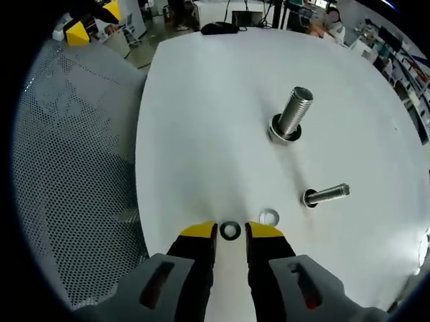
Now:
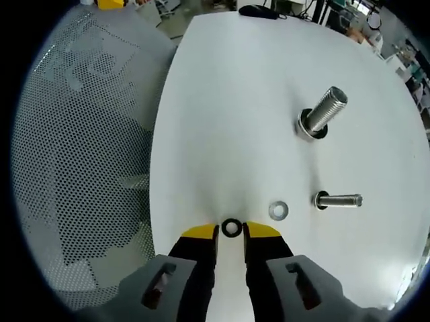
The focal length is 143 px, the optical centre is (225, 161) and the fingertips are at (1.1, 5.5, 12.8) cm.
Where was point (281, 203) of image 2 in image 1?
[271, 211]
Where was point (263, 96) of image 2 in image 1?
[233, 110]
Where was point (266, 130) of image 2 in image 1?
[241, 143]
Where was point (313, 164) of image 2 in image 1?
[294, 165]
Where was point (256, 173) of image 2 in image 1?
[240, 186]
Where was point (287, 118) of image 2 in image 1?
[260, 127]
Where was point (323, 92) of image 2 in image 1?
[291, 94]
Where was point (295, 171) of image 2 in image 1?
[278, 176]
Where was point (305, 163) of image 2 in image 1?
[286, 166]
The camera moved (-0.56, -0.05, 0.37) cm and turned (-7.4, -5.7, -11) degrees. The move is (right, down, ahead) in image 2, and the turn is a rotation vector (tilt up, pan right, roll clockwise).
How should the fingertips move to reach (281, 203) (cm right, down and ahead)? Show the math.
Match in image 1: (271, 211)
Lens distortion: small
With the camera's turn undone = (271, 211) rotated by (7.4, 5.7, 11) degrees = (276, 201)
Shift in x = 276 - 281 = -5 px, too small to triangulate
Estimated depth: about 12.8 cm
Right of the camera: about 5.5 cm
Down from the camera: about 4.2 cm
Offset = (right, down, depth) - fingertips = (5.5, 4.2, 12.8) - (1.1, 5.5, 12.8) = (4.4, -1.3, 0.0) cm
Would the fingertips close on that exact spot? maybe
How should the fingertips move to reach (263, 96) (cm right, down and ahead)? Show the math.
Match in image 1: (233, 110)
Lens distortion: small
With the camera's turn undone = (233, 110) rotated by (7.4, 5.7, 11) degrees = (260, 91)
Shift in y = 91 - 96 = -5 px, too small to triangulate
Estimated depth: about 15.8 cm
Right of the camera: about 4.6 cm
Down from the camera: about -8.0 cm
Offset = (right, down, depth) - fingertips = (4.6, -8.0, 15.8) - (1.1, 5.5, 12.8) = (3.5, -13.5, 3.0) cm
Would the fingertips close on that exact spot? no
